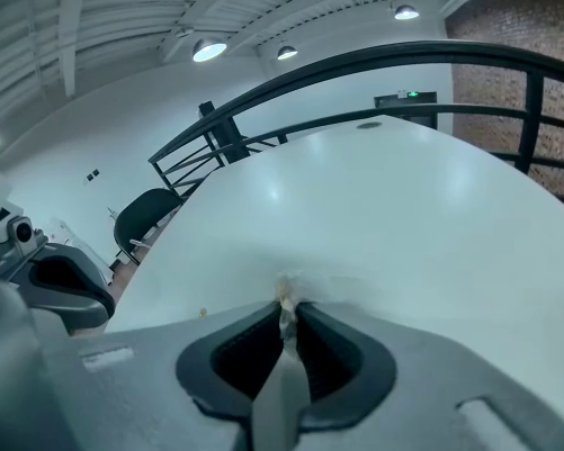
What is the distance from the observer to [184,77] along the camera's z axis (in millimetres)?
2625

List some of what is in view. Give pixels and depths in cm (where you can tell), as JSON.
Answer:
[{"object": "dark railing", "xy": [381, 69]}, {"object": "tissue", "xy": [286, 292], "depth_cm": 10.6}]

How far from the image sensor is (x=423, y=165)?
0.175m

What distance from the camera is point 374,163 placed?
0.221m

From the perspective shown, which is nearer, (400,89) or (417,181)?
(417,181)

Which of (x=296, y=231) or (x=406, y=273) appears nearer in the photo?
(x=406, y=273)

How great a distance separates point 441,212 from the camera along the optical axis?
11.9cm

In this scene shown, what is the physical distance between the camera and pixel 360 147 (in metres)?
0.277

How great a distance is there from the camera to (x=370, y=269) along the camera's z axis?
115 mm

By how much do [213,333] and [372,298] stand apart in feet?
0.313

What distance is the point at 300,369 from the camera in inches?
3.33

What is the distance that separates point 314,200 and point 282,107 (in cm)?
533.3

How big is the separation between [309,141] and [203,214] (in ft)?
1.040

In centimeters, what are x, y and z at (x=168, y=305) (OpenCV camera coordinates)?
(-12.8, 9.0, 16.4)

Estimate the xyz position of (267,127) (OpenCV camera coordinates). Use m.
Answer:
(-0.447, -2.830, 4.501)

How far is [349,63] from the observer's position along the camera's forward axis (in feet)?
1.365

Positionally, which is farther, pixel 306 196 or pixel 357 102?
pixel 357 102

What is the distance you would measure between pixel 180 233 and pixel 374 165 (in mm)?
338
